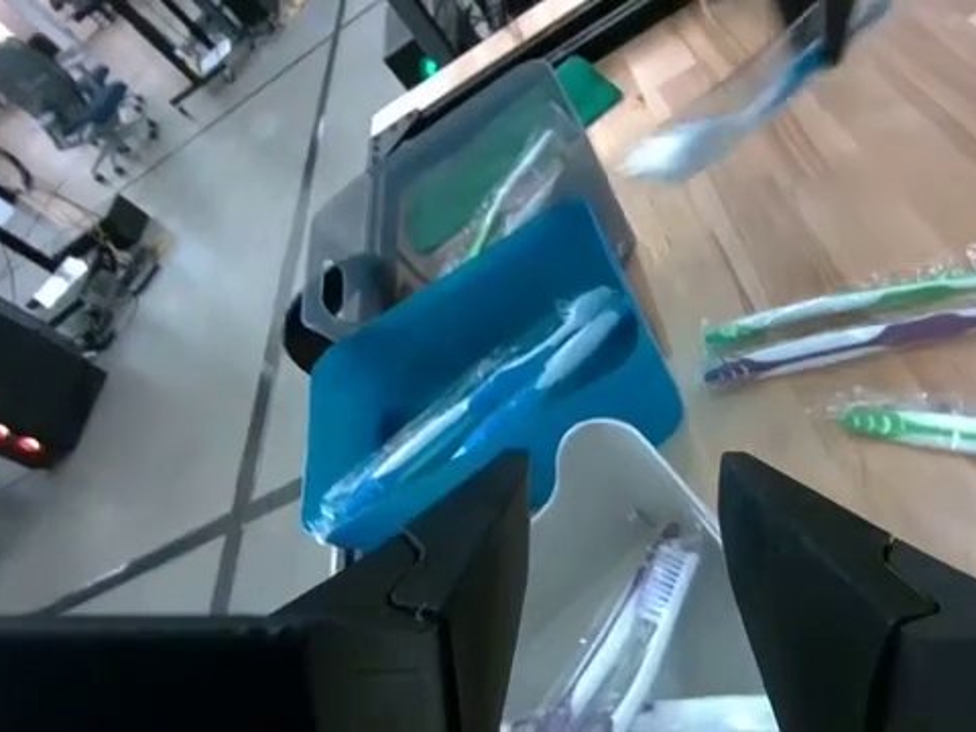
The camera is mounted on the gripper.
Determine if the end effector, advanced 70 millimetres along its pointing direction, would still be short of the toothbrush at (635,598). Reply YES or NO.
YES.
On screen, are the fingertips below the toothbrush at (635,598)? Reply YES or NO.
NO.
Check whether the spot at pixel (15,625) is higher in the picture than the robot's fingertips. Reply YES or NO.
NO.
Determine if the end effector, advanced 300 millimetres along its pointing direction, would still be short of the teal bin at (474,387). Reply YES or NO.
NO.
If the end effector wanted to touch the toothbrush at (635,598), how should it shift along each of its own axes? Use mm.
right 11 / down 113 / forward 111
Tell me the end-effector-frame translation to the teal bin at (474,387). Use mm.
left 65 / down 67 / forward 217
